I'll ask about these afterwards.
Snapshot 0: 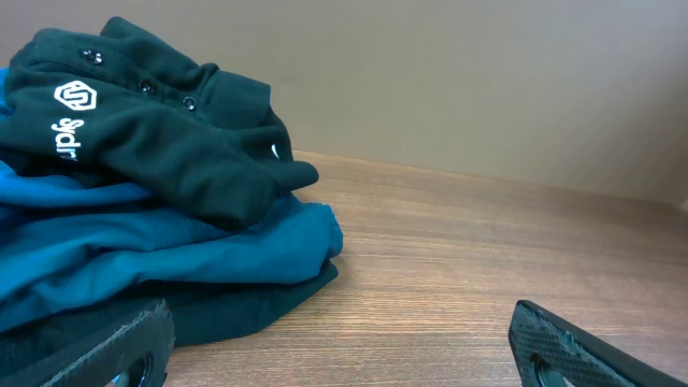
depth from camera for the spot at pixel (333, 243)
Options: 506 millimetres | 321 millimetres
321 millimetres
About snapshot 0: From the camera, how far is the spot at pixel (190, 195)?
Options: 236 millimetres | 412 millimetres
236 millimetres
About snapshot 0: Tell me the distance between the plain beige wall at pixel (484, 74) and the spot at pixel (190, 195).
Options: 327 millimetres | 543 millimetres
543 millimetres
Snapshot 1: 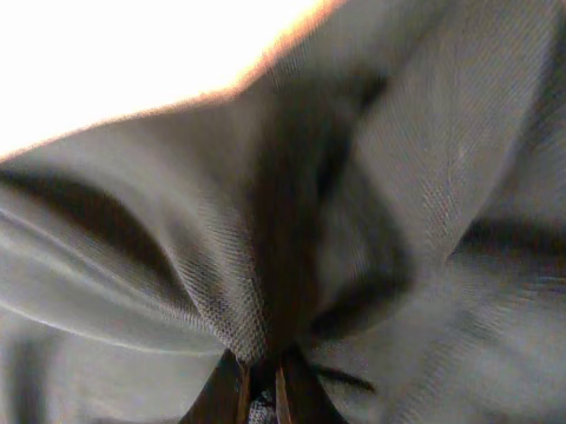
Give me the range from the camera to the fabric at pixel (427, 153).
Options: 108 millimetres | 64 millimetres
108 millimetres
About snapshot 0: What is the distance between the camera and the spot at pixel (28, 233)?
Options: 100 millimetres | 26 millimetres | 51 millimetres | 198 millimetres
198 millimetres
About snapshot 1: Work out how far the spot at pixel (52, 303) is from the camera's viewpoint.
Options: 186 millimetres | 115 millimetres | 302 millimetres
186 millimetres
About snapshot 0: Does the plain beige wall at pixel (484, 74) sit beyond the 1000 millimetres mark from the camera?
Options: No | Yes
No
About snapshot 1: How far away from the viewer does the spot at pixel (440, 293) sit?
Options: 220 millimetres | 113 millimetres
113 millimetres
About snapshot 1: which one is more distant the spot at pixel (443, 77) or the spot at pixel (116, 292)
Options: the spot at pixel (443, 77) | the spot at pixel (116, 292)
the spot at pixel (116, 292)
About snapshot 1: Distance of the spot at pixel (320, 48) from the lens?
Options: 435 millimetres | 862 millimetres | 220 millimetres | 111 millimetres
111 millimetres
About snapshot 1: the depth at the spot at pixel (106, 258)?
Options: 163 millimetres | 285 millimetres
163 millimetres
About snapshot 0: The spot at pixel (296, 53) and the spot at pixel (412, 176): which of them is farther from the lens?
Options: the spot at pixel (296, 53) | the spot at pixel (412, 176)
the spot at pixel (412, 176)
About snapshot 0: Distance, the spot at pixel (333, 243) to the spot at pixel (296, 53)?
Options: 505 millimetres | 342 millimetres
342 millimetres
